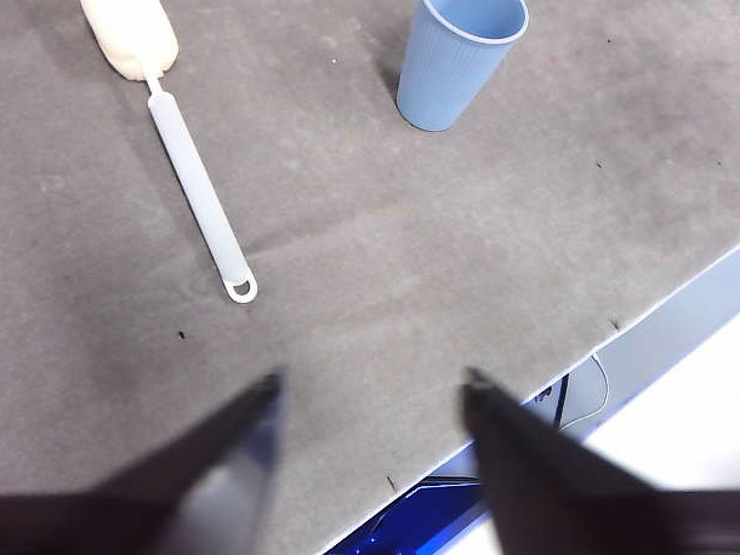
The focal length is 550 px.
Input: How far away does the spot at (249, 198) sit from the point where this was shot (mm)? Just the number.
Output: 401
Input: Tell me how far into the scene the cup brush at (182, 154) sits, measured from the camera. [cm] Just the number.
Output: 38.1
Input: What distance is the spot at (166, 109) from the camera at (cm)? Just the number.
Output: 39.0
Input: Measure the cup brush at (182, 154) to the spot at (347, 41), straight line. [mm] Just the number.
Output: 207
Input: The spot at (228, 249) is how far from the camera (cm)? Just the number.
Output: 36.5
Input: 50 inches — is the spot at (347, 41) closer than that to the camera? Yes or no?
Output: Yes.
